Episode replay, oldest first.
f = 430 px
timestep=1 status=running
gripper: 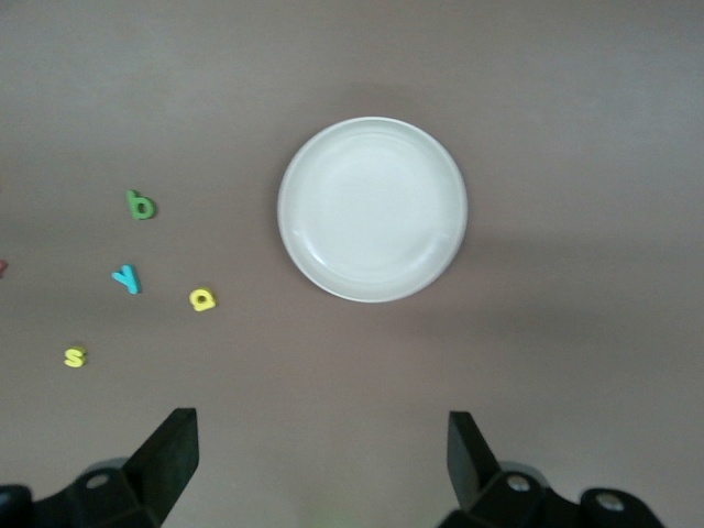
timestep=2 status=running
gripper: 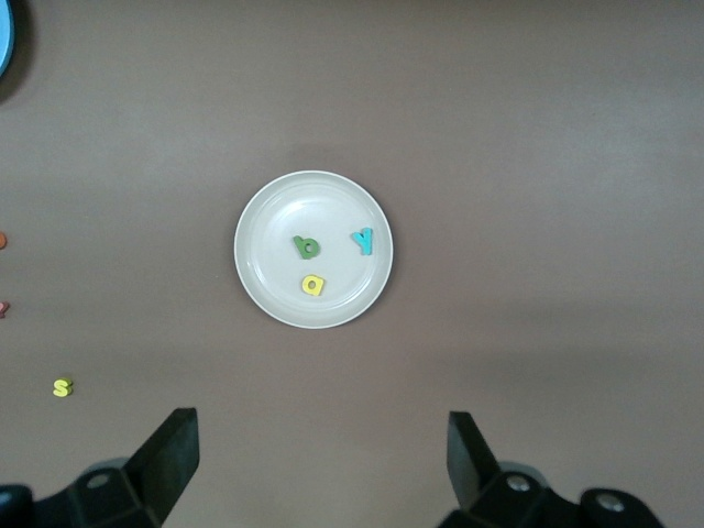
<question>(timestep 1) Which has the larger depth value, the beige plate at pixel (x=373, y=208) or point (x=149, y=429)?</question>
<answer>point (x=149, y=429)</answer>
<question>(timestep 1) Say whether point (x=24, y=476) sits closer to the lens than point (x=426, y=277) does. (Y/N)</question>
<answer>N</answer>
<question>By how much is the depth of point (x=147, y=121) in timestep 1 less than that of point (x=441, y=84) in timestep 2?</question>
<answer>2.9 inches</answer>
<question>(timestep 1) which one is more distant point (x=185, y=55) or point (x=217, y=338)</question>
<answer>point (x=217, y=338)</answer>
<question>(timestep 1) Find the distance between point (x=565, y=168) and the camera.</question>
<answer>18.3 inches</answer>
